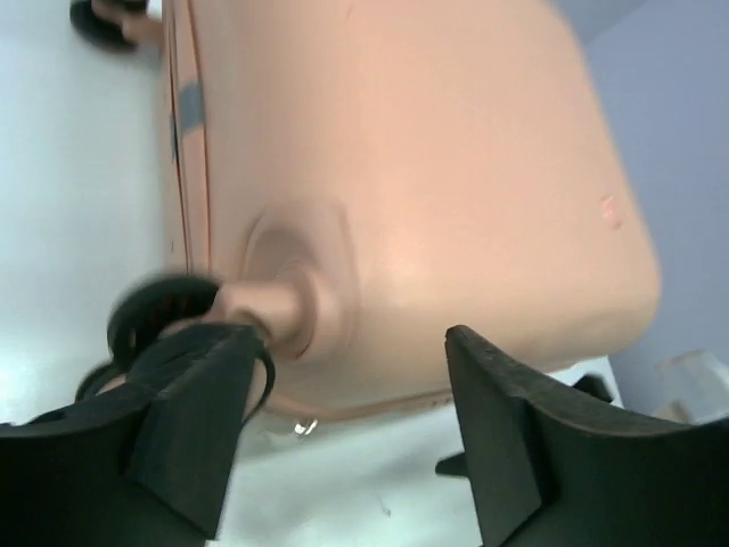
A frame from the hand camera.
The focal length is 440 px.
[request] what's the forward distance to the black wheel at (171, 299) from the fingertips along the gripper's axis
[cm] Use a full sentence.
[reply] In the pointing direction, the distance still to close between the jaws and the black wheel at (171, 299) is 3.2 cm.
